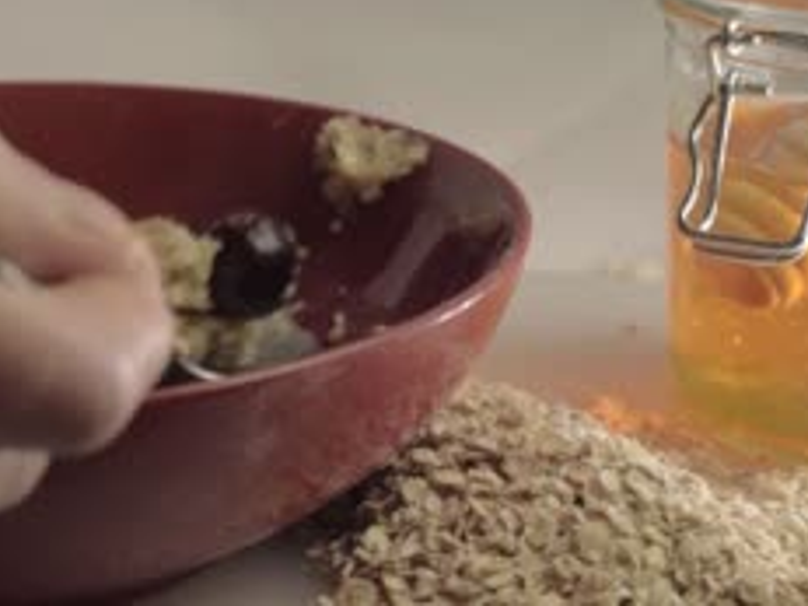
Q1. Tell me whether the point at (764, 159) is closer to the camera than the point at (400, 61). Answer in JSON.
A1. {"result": true}

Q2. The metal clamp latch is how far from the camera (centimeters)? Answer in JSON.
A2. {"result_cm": 75.6}

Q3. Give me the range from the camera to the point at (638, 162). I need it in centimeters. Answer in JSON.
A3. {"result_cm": 95.0}

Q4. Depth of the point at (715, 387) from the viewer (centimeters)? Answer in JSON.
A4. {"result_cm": 77.7}

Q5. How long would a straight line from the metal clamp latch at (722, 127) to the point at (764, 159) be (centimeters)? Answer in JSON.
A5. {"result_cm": 1.8}

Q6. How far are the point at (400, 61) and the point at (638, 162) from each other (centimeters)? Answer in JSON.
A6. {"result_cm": 10.0}

